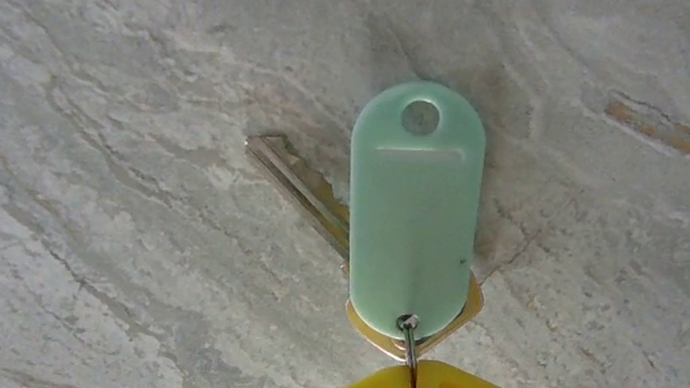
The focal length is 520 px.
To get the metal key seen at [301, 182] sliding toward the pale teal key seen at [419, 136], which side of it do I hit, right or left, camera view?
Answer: Left
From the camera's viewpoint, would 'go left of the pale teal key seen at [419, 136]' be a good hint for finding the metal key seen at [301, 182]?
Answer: Yes
